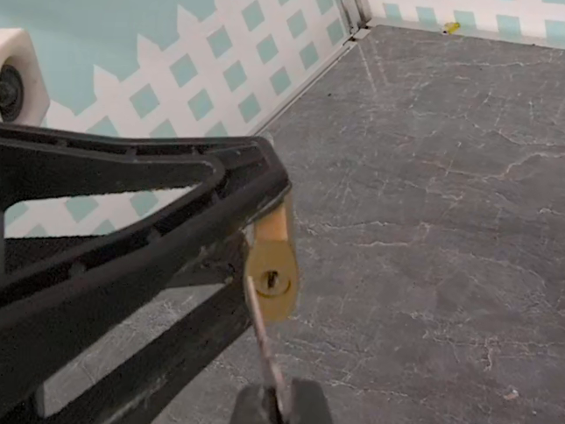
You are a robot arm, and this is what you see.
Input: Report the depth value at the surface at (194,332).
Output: roughly 135 millimetres
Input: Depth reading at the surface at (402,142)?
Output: roughly 590 millimetres
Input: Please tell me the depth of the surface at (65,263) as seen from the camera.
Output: roughly 104 millimetres
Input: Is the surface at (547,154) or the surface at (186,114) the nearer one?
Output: the surface at (547,154)
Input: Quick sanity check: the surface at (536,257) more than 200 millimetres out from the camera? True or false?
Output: true
